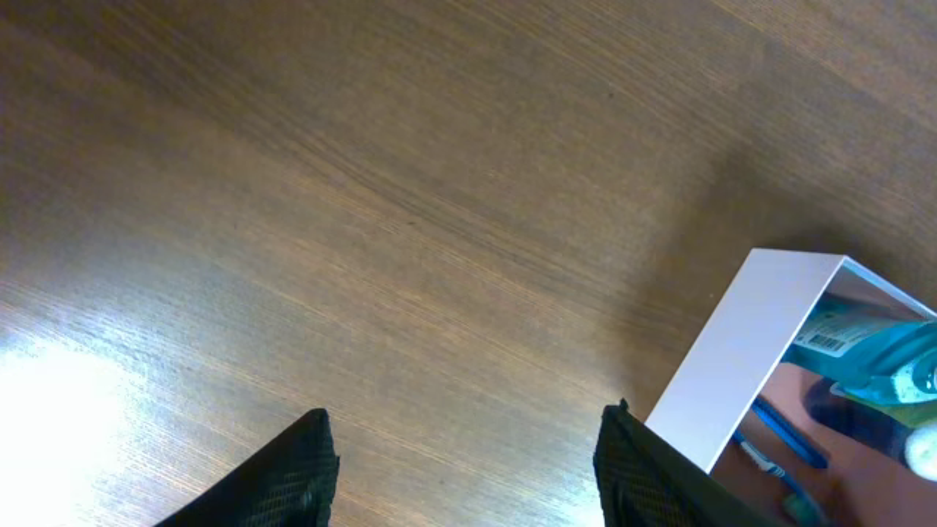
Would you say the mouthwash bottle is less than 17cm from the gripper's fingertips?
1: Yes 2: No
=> 2
